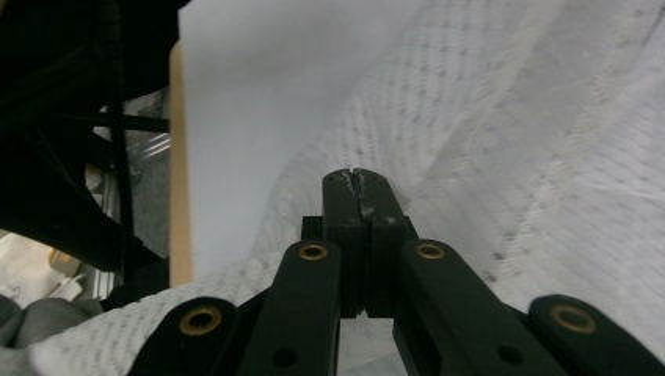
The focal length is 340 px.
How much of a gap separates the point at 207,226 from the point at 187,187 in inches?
1.39

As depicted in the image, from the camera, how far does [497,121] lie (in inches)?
6.55

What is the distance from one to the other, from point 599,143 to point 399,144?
0.287 feet

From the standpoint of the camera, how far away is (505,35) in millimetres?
178

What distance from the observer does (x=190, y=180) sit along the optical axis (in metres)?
0.211

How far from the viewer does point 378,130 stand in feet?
0.591

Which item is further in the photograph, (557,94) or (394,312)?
(557,94)

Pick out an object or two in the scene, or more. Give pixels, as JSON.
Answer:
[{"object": "mesh cloth", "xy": [551, 157]}]

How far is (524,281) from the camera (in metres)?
0.122

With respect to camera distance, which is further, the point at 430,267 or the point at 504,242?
the point at 504,242

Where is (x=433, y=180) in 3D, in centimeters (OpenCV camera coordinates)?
(4.9, -0.3, 16.3)

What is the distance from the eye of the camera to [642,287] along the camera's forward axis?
0.114m

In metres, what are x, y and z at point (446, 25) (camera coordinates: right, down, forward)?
(0.065, -0.092, 0.192)

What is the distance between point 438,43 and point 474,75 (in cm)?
3.0

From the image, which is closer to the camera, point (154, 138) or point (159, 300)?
point (159, 300)

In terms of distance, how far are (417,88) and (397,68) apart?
0.063ft

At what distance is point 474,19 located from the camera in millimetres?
187

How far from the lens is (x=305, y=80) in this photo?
0.213 meters
